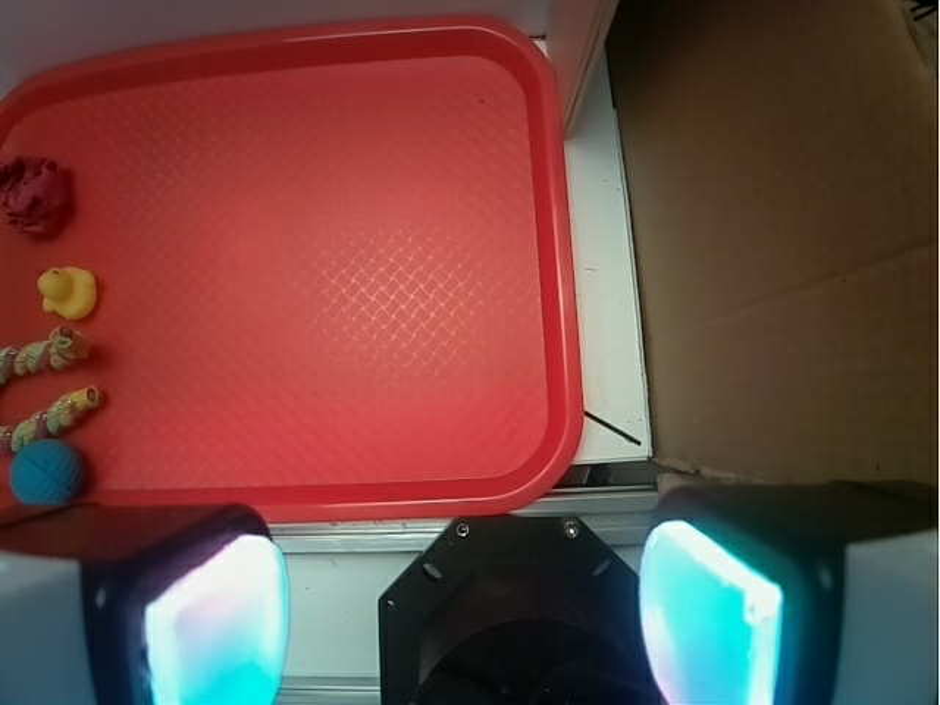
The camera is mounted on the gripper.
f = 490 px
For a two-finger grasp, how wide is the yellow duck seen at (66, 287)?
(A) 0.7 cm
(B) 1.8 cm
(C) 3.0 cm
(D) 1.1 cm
(C)
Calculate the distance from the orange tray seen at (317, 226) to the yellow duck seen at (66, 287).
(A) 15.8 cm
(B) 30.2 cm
(A)
